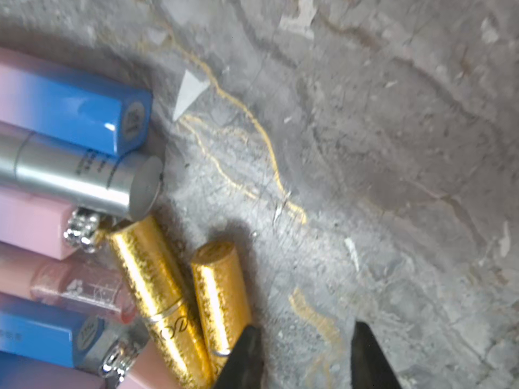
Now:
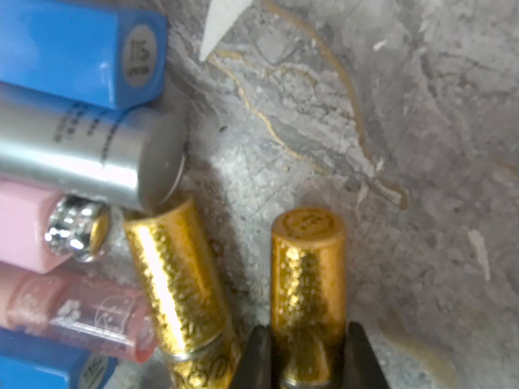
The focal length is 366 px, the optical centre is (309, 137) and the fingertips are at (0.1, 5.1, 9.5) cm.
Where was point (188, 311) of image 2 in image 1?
[155, 286]
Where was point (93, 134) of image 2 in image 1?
[101, 170]
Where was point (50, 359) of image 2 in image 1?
[59, 321]
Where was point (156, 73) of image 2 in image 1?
[142, 128]
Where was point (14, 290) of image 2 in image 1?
[35, 272]
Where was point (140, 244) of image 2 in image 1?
[117, 246]
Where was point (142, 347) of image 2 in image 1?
[127, 313]
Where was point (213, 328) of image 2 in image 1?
[175, 298]
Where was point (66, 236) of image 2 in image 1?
[77, 235]
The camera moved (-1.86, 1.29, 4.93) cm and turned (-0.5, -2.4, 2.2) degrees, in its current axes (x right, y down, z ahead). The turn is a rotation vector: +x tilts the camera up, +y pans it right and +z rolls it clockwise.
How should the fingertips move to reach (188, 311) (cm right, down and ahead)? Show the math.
Match in image 1: (155, 286)
Lens distortion: small
Corrected for the turn = (155, 286) rotated by (0.5, 2.4, -2.2) degrees = (179, 285)
Parallax in y = 285 - 311 = -26 px
Pixels from centre = 285 - 137 = 148 px
Depth = (focal length · move down - pixels from centre · move ahead) / parallax = (366 · 1.29 - 148 · 4.93) / (-26) = (472.14 - 729.64) / (-26) = -257.5 / (-26) = 9.9 cm
Right of the camera ≈ -3.3 cm
Down from the camera ≈ 4.4 cm
Offset = (right, down, depth) - fingertips = (-3.3, 4.4, 9.9) - (0.1, 5.1, 9.5) = (-3.4, -0.7, 0.4) cm
Would the fingertips close on that exact spot? maybe
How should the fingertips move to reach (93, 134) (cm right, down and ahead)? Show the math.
Match in image 1: (101, 170)
Lens distortion: small, but non-square pixels can throw off triangulation
Depth ≈ 8.1 cm
Right of the camera = (x - centre x) · depth / focal length = (93 - 309) · 8.1 / 366 = -4.8 cm
Down from the camera = (y - centre y) · depth / focal length = (134 - 137) · 8.1 / 366 = -0.1 cm
Offset = (right, down, depth) - fingertips = (-4.8, -0.1, 8.1) - (0.1, 5.1, 9.5) = (-4.9, -5.2, -1.4) cm
Would the fingertips close on that exact spot? no
